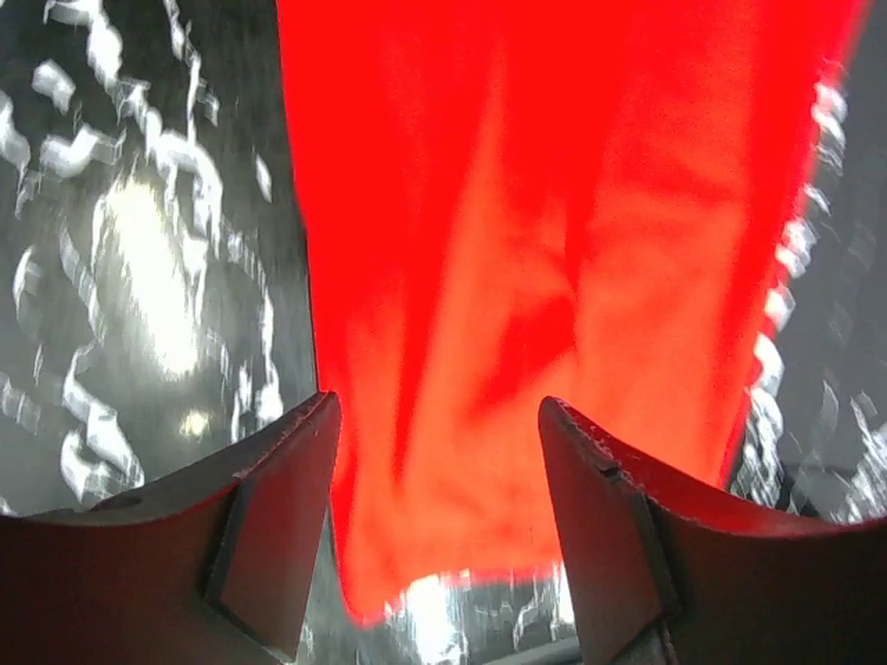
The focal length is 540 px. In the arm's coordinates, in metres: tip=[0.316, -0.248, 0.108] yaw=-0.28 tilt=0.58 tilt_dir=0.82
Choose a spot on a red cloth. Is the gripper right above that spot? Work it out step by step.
Red cloth: at (546, 190)
Spot straight below the gripper: (378, 310)
Gap right in the picture ~ 0.073 m
Gap up in the picture ~ 0.049 m
Picture right, in the arm's axes = (cos(yaw), sin(yaw)) = (cos(-0.28), sin(-0.28)) = (0.961, -0.276)
Picture up, in the arm's axes = (-sin(yaw), cos(yaw)) = (0.276, 0.961)
Move = gap right * picture right + gap up * picture up = 0.073 * (0.961, -0.276) + 0.049 * (0.276, 0.961) = (0.084, 0.027) m
Goal = tip + move = (0.316, -0.248) + (0.084, 0.027) = (0.400, -0.221) m
Distance to move = sqrt(0.084**2 + 0.027**2) = 0.088 m
Lined up (within 0.02 m)? 0.088 >= 0.02, so no
